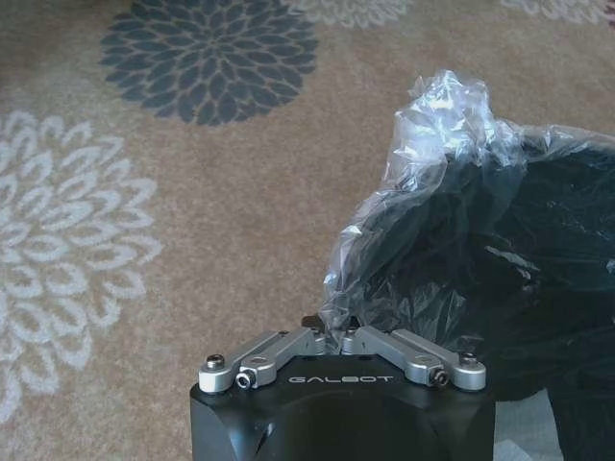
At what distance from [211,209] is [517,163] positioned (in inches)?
16.52

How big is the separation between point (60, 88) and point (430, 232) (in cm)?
64.8

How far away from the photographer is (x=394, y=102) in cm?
64.9

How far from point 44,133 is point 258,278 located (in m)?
0.396

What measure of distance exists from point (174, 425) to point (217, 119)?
436 millimetres

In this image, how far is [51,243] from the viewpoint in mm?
490

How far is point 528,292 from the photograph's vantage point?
0.244 m

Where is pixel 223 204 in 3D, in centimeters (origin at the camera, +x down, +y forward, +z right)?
(-4.5, 53.7, -12.2)

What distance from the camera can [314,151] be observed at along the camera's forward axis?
1.937 ft

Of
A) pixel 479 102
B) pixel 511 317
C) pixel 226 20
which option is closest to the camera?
pixel 479 102

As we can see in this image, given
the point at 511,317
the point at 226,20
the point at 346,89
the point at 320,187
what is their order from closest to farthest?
1. the point at 511,317
2. the point at 320,187
3. the point at 346,89
4. the point at 226,20

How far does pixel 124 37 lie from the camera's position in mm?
658

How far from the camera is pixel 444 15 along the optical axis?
761mm

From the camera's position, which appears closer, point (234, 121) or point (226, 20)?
point (234, 121)

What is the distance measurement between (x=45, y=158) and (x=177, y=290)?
287 millimetres

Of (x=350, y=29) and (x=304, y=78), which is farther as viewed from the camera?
(x=350, y=29)

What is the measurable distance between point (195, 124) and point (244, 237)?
21.2 centimetres

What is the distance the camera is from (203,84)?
62.9 cm

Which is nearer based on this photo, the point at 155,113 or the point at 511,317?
the point at 511,317

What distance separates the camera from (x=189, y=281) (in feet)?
1.591

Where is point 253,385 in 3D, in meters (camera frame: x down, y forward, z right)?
(0.051, 0.130, -0.019)

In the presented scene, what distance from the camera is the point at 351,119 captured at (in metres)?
0.624

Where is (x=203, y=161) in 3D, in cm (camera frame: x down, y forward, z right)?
(-11.1, 56.4, -15.8)
